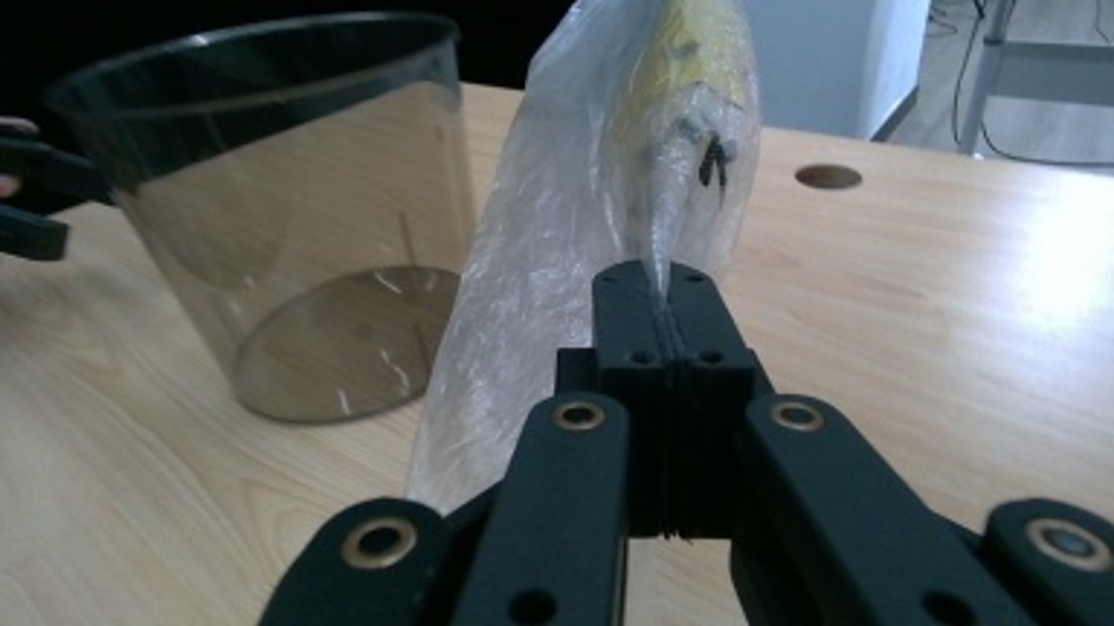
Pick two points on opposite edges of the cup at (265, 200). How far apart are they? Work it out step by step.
Real size ≈ 20.2 cm
Edges: (248, 26), (287, 421)
Size in the image = √((287 - 248)² + (421 - 26)²) = 397 px
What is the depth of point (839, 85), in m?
1.771
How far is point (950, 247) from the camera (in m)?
0.388
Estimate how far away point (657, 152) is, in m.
0.131
